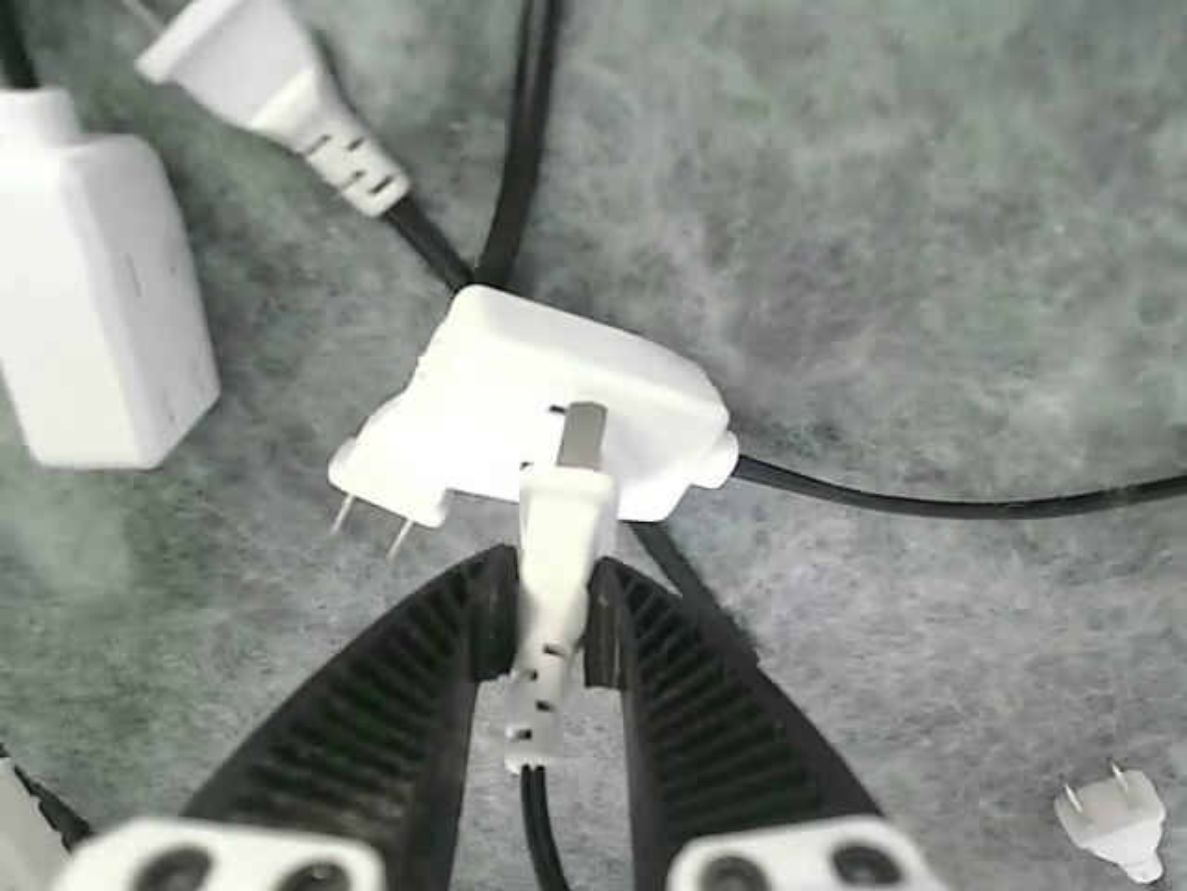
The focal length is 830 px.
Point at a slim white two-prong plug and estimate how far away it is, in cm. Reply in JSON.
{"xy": [553, 559], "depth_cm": 12.9}
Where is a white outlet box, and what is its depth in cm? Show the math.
Position in the image: (93, 279)
Endpoints: (110, 134), (110, 468)
Span in the image = 468 - 134 = 334 px
True span ≈ 5.2 cm
Depth = focal length * true span / span in the image = 830 * 5.2 / 334 = 12.9 cm
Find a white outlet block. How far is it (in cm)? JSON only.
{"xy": [540, 418], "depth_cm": 13.6}
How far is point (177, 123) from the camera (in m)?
0.14
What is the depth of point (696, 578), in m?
0.18
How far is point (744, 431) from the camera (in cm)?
16.5
